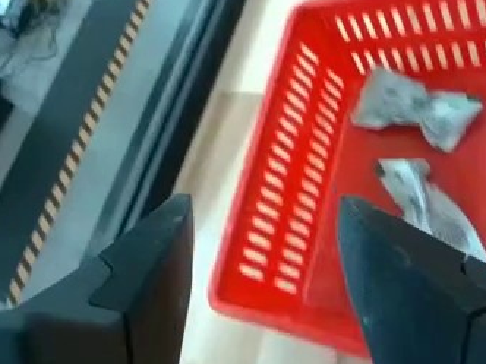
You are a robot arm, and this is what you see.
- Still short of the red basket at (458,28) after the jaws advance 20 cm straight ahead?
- no
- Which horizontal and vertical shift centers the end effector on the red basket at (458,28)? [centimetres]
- Jog 9.4 cm to the right and 2.8 cm up.
